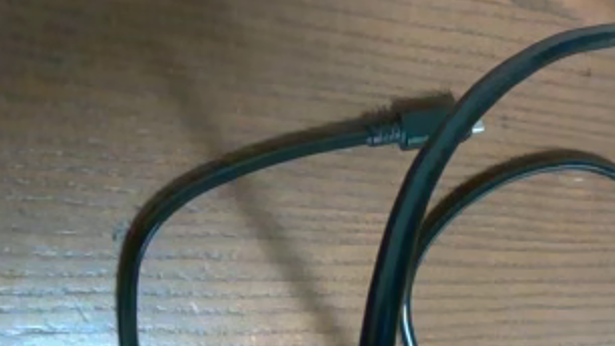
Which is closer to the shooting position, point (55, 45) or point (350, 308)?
point (55, 45)

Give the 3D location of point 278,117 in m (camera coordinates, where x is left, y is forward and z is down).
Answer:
(0.007, 0.173, -0.014)

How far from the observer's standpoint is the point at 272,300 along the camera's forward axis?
17.7 centimetres

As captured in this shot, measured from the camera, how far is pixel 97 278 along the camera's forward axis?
15.9 centimetres

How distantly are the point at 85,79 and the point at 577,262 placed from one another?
16.6cm

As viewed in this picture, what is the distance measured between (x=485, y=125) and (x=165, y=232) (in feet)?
0.330

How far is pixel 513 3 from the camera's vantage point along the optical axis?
0.199 meters

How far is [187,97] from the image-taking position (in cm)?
16.4

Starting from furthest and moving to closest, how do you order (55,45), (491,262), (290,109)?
(491,262) > (290,109) > (55,45)

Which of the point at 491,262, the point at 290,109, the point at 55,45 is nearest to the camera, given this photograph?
the point at 55,45

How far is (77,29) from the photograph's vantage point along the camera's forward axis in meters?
0.154

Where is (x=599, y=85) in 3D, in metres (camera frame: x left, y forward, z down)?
(-0.100, 0.216, -0.030)

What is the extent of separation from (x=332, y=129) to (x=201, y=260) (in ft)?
0.161

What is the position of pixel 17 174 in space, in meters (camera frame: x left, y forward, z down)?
(0.064, 0.151, 0.000)

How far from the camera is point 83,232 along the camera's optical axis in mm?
157

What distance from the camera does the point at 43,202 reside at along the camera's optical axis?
154mm

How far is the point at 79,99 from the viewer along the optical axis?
155mm

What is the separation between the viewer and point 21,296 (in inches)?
6.04

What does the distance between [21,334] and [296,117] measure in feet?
0.274

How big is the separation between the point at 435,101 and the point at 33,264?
114mm

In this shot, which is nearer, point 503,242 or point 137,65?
point 137,65

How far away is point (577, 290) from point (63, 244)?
165mm
